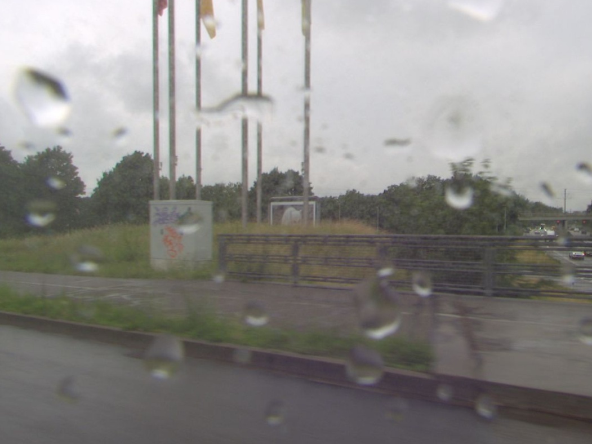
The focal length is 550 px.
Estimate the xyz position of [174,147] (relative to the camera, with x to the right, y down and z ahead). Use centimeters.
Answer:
(-554, -334, 2680)

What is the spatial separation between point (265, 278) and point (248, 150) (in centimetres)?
1340

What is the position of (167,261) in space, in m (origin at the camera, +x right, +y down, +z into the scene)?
(-3.77, 1.14, 17.14)

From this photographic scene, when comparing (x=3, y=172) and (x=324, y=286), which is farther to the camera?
(x=3, y=172)

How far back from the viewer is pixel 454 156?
12636 millimetres

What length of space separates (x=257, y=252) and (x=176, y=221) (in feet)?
16.0

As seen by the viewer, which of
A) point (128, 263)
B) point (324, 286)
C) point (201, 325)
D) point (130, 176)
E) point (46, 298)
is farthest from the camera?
point (130, 176)

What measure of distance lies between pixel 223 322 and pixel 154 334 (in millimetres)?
976

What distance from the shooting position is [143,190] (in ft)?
264

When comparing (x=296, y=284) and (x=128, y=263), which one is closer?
(x=296, y=284)

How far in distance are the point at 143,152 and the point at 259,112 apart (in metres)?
53.4

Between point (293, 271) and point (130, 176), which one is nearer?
point (293, 271)

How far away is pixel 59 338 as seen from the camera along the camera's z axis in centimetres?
820

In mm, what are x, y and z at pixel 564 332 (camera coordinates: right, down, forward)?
(3281, 1305, 6412)

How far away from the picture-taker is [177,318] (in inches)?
324

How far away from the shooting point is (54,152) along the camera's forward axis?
3037 inches

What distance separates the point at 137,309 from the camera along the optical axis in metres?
8.61

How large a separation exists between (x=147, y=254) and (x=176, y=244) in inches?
105

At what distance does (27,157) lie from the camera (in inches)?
2894

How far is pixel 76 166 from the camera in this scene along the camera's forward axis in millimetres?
78862

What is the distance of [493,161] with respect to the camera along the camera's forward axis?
42.6ft

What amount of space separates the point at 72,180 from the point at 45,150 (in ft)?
16.5

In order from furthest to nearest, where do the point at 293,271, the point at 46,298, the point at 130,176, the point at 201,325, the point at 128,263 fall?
the point at 130,176
the point at 128,263
the point at 293,271
the point at 46,298
the point at 201,325
